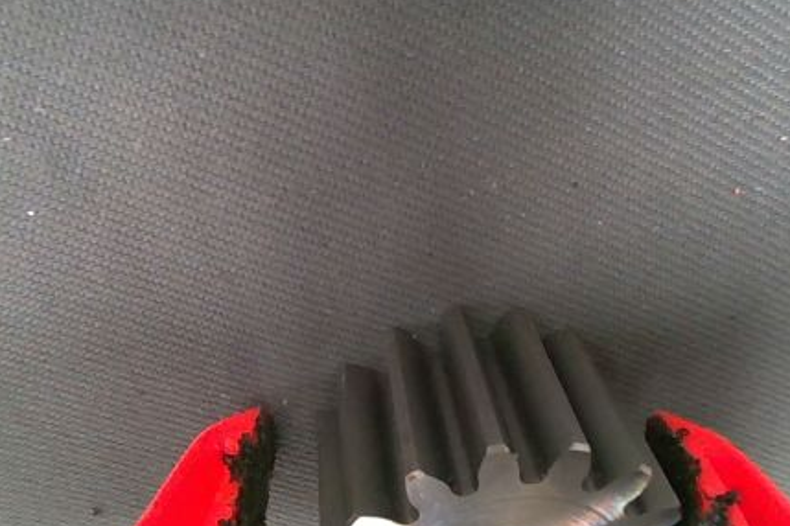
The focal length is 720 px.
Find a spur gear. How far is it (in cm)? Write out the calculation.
Location: (494, 503)
Edge pixels: (321, 493), (673, 493)
Size in the image = 673 - 321 = 352 px
Physical size ≈ 4.0 cm
Depth = focal length × physical size / size in the image = 720 × 4.0 / 352 = 8.2 cm
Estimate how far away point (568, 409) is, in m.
0.080
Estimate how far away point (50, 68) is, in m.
0.072
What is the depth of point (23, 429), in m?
0.097
